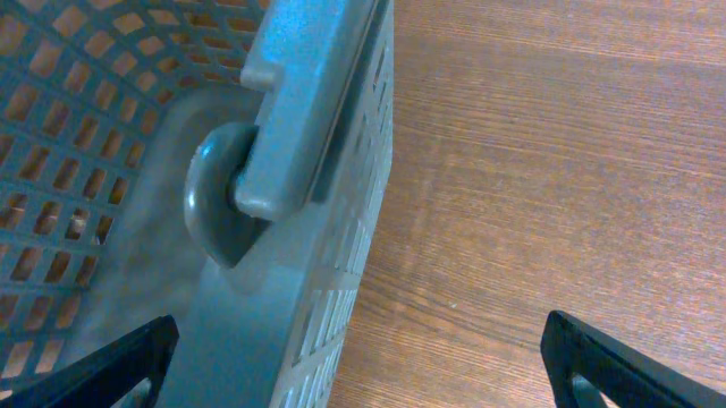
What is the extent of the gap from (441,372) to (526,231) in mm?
135

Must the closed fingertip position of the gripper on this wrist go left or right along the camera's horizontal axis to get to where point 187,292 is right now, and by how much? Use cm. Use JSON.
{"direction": "left", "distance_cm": 15.5}

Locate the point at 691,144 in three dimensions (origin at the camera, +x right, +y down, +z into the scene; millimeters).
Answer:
(269, -50, 301)

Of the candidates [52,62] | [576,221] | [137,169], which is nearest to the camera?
[52,62]

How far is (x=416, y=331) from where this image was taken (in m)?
0.306

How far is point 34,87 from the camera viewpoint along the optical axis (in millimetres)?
244

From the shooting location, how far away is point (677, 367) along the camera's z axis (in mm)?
265

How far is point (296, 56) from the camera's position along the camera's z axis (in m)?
0.076

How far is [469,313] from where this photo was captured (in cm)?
30.1

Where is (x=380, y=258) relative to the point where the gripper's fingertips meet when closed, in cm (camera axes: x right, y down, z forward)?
(1.5, 1.4, 23.1)

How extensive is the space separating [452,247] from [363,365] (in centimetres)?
12.4

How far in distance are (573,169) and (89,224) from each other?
0.417 meters

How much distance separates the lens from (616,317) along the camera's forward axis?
0.919 ft

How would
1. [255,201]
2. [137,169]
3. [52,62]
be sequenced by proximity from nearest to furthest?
1. [255,201]
2. [52,62]
3. [137,169]

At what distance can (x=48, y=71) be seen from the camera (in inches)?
9.84

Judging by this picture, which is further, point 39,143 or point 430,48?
point 430,48

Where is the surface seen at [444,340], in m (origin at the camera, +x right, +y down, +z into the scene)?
(0.064, 0.111, 0.300)

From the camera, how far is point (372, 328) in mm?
313

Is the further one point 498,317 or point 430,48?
point 430,48

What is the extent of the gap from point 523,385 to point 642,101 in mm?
261

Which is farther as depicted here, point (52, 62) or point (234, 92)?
point (234, 92)

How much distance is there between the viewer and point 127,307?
1.063 feet

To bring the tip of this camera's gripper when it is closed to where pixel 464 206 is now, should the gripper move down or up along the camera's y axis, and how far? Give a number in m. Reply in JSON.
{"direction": "up", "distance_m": 0.032}

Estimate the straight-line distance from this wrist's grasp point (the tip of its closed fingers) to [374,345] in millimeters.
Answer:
230

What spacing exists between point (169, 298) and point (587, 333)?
0.334m

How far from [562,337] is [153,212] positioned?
357mm

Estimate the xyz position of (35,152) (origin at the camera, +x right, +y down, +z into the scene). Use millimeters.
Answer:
(-234, -37, 259)
